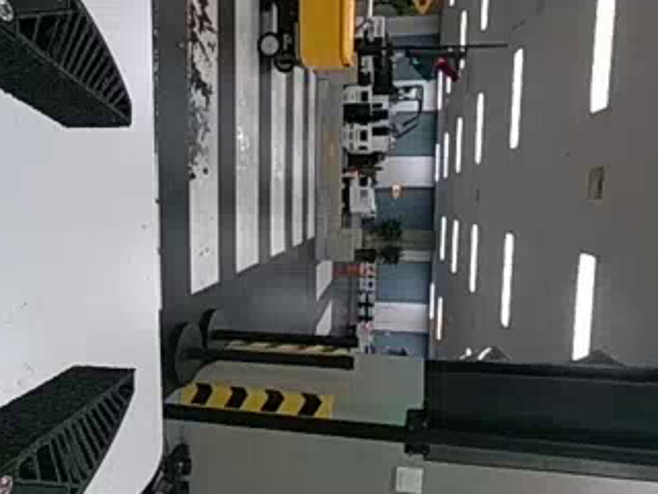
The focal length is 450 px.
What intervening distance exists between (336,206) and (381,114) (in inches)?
110.69

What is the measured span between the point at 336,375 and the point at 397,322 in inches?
469.76

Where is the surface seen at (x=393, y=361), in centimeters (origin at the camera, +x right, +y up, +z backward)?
(39.6, -70.9, -280.4)

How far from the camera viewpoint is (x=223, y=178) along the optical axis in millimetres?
2800

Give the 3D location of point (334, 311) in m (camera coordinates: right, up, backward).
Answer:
(0.089, -1.327, -9.188)

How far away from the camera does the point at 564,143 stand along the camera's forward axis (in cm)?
440.8

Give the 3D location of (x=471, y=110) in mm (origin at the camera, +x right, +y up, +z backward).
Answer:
(2790, 2690, -8946)

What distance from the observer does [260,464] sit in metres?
2.243

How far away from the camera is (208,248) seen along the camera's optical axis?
8.556 feet

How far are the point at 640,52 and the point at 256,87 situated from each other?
270.0cm

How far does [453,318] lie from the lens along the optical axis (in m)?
10.123

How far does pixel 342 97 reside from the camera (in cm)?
799.6

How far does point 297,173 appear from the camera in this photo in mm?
5001

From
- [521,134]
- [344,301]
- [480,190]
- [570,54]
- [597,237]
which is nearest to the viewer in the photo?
[597,237]

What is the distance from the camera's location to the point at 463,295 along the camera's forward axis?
920.9 centimetres

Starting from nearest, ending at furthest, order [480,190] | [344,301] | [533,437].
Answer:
1. [533,437]
2. [480,190]
3. [344,301]

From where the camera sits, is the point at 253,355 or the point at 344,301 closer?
the point at 253,355

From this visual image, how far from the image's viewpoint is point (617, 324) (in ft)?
10.906

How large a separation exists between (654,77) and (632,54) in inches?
15.66

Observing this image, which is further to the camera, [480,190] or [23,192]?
[480,190]

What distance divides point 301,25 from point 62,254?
351.4 cm

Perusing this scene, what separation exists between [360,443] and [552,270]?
3269 mm

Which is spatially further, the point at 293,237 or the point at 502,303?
the point at 502,303
